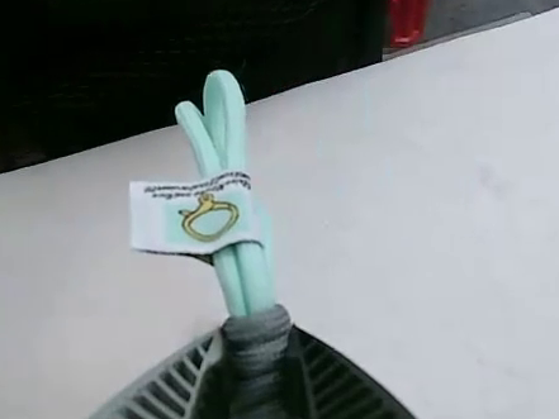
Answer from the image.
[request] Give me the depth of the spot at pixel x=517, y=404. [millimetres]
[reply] 321
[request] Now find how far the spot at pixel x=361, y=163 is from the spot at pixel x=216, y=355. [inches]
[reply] 11.7
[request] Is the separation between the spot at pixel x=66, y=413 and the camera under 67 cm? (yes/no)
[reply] Yes.
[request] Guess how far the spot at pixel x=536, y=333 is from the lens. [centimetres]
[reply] 34.0
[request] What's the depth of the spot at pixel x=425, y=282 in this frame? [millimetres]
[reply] 359
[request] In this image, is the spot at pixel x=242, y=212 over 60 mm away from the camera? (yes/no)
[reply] Yes.
